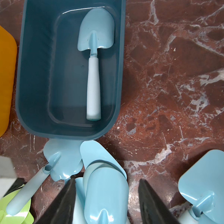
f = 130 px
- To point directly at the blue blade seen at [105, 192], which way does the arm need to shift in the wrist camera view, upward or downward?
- Needs to go down.
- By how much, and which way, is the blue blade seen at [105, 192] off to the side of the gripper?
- Roughly 0.3cm left.
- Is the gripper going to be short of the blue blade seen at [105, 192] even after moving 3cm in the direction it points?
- yes
